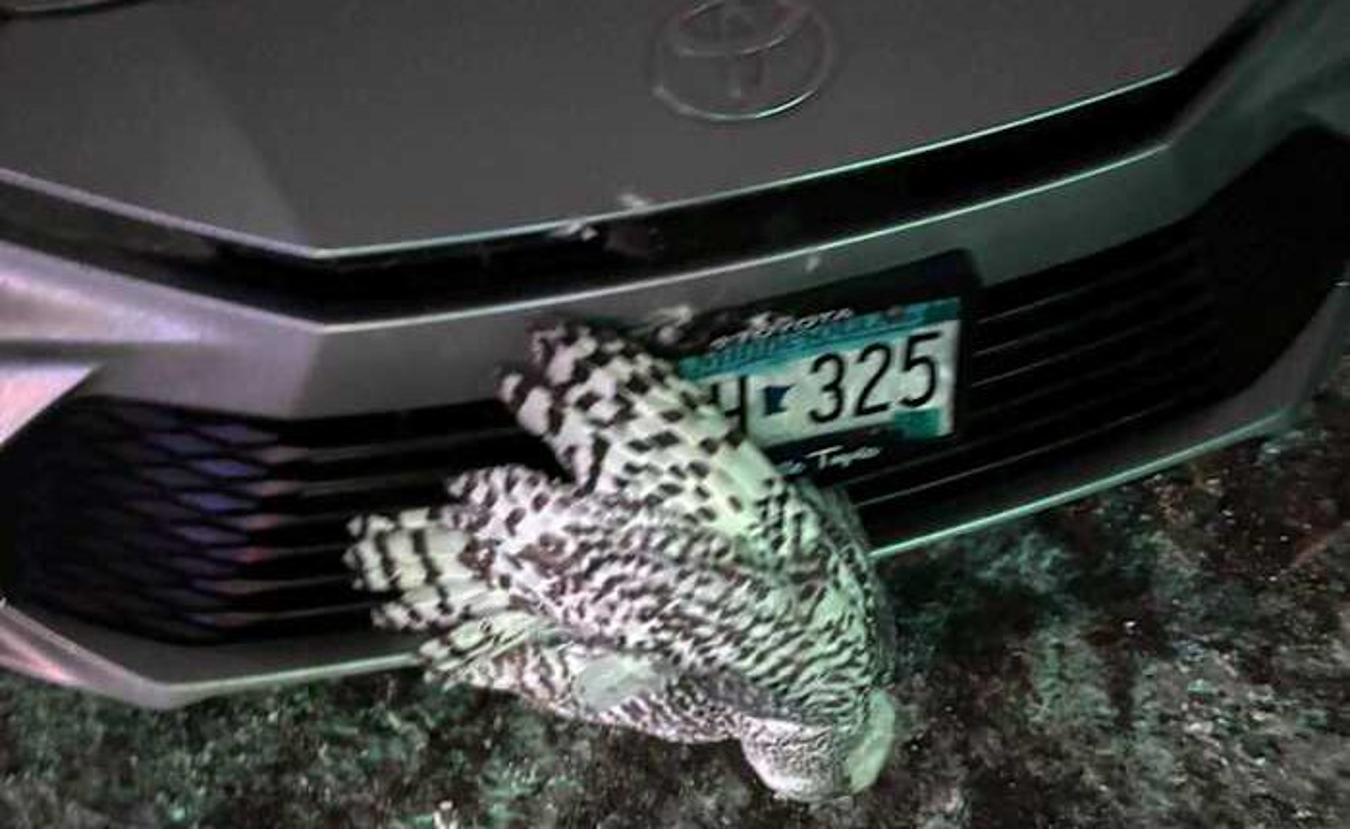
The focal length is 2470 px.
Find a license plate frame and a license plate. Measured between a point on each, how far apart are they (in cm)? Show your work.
License plate frame: at (826, 332), depth: about 202.5 cm
License plate: at (837, 367), depth: about 206.7 cm
Offset in the image plane: about 3.0 cm
Depth offset = 206.7 - 202.5 = 4.2 cm
Total distance = sqrt(offset in the image plane^2 + depth offset^2) = sqrt(3.0^2 + 4.2^2) = 5.2 cm
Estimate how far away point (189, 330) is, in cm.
194.8
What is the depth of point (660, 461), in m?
2.015
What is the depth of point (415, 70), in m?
1.992
